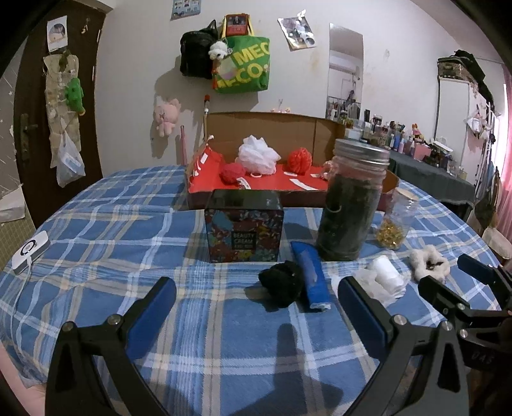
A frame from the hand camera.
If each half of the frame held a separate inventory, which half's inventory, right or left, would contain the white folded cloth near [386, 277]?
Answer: right
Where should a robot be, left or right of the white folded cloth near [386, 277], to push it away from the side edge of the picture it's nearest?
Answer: right
